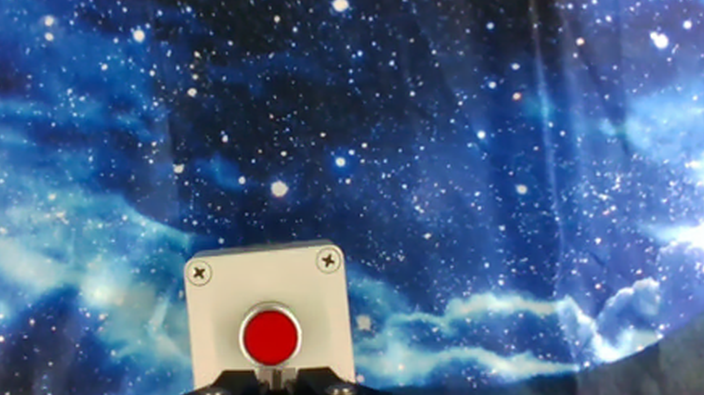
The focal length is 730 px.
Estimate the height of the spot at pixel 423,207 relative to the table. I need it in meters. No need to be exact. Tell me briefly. Its height is 0.00 m.
